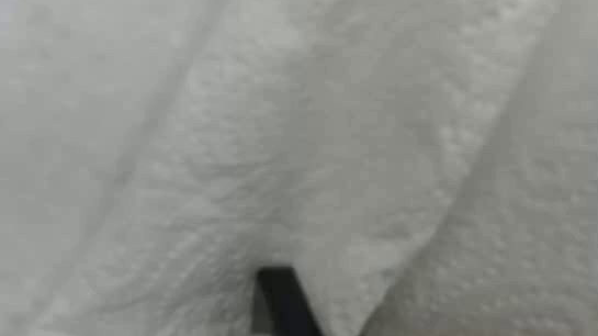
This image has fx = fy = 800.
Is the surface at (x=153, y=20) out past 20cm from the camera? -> nope
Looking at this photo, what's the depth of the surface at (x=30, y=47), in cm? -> 14.9cm
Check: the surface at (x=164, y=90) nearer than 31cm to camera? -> yep
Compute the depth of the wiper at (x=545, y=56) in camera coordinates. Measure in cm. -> 16.1cm
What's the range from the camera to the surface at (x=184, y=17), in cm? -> 15.1cm
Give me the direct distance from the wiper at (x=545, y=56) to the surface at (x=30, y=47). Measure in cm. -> 9.6cm
